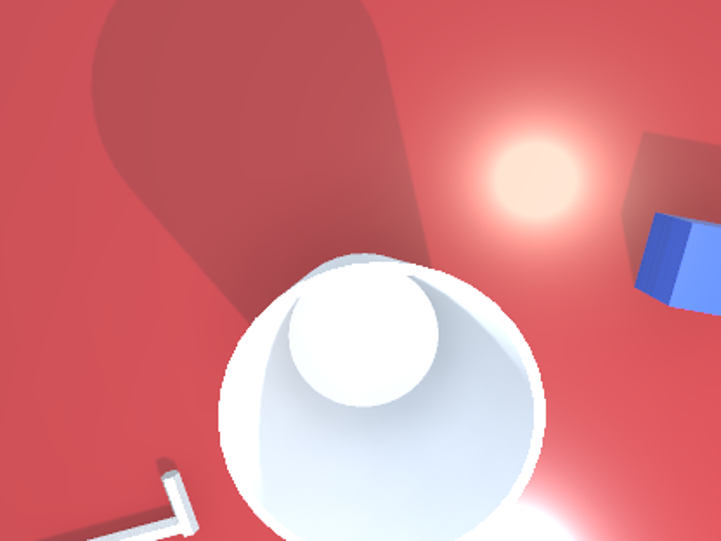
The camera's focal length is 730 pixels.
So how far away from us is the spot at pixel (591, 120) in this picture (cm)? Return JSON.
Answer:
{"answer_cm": 27.6}
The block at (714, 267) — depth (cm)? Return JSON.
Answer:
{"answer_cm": 26.1}
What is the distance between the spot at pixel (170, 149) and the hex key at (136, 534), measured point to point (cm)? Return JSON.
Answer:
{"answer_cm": 15.7}
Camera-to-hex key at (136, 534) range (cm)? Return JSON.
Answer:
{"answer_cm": 29.4}
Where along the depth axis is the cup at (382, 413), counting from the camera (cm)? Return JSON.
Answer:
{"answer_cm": 28.5}
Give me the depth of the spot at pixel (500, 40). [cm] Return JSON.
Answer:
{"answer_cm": 26.8}
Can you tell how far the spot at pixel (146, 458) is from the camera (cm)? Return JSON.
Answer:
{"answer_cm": 29.4}
